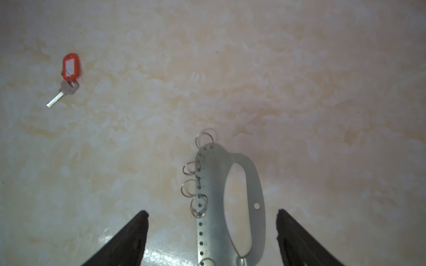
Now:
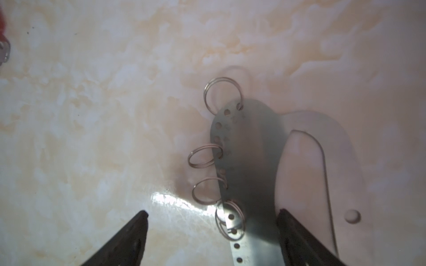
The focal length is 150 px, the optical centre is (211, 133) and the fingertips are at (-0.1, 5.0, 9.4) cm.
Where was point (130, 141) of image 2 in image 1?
[146, 156]
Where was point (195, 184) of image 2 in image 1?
[182, 183]
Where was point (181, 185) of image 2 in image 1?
[173, 185]
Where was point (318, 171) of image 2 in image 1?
[244, 183]
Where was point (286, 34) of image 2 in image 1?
[233, 121]
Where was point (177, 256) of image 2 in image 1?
[160, 234]
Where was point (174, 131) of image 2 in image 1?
[175, 154]
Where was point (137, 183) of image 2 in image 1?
[144, 182]
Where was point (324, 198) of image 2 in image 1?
[246, 197]
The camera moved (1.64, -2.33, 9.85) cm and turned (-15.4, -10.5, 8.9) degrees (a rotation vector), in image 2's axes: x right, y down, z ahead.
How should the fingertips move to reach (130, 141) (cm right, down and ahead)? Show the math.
Same point in image 1: (146, 156)
Lens distortion: small
Corrected for the turn = (146, 156) rotated by (15.4, 10.5, -8.9) degrees = (178, 122)
Parallax in x = 178 - 130 = 48 px
Pixels from centre = 178 - 211 = -33 px
Depth = (focal length · move right - pixels from centre · move ahead) / parallax = (150 · 1.64 - (-33) · 9.85) / 48 = (246 - (-325.05)) / 48 = 571.05 / 48 = 11.9 cm
Right of the camera = (x - centre x) · depth / focal length = (130 - 211) · 11.9 / 150 = -6.4 cm
Down from the camera = (y - centre y) · depth / focal length = (141 - 133) · 11.9 / 150 = 0.6 cm
Offset = (right, down, depth) - fingertips = (-6.4, 0.6, 11.9) - (-0.1, 5.0, 9.4) = (-6.3, -4.4, 2.5) cm
Would the fingertips close on that exact spot? no
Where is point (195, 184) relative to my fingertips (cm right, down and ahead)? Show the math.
Same point in image 1: (182, 183)
Lens distortion: small
Corrected for the turn = (182, 183) rotated by (15.4, 10.5, -8.9) degrees = (215, 142)
Parallax in y = 142 - 184 = -42 px
Pixels from centre = 142 - 133 = 9 px
Depth = (focal length · move down - pixels from centre · move ahead) / parallax = (150 · (-2.33) - 9 · 9.85) / (-42) = (-349.5 - 88.65) / (-42) = -438.15 / (-42) = 10.4 cm
Right of the camera ≈ -1.2 cm
Down from the camera ≈ 3.4 cm
Offset = (right, down, depth) - fingertips = (-1.2, 3.4, 10.4) - (-0.1, 5.0, 9.4) = (-1.1, -1.6, 1.0) cm
Would the fingertips close on that exact spot? no
